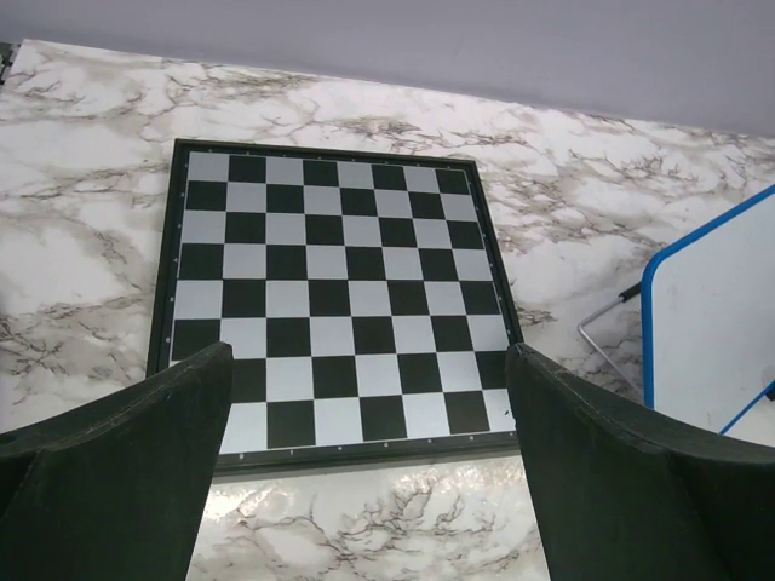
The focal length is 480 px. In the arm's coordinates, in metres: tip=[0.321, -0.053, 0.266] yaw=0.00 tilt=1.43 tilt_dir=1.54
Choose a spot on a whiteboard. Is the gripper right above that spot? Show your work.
Whiteboard: at (709, 285)
Spot straight below the gripper: (310, 491)
Offset right in the picture ≈ 0.282 m
Offset up in the picture ≈ 0.133 m
Picture right, in the arm's axes = (cos(yaw), sin(yaw)) = (cos(0.00), sin(0.00)) = (1.000, 0.000)
Picture up, in the arm's axes = (-sin(yaw), cos(yaw)) = (0.000, 1.000)
Move = offset right × picture right + offset up × picture up = 0.282 × (1.000, 0.000) + 0.133 × (0.000, 1.000) = (0.282, 0.133) m
Target = tip + move = (0.321, -0.053) + (0.282, 0.133) = (0.603, 0.080) m
Distance to move = √(0.282² + 0.133²) = 0.312 m
Lined up (within 0.02 m)? 0.312 ≥ 0.02, so no
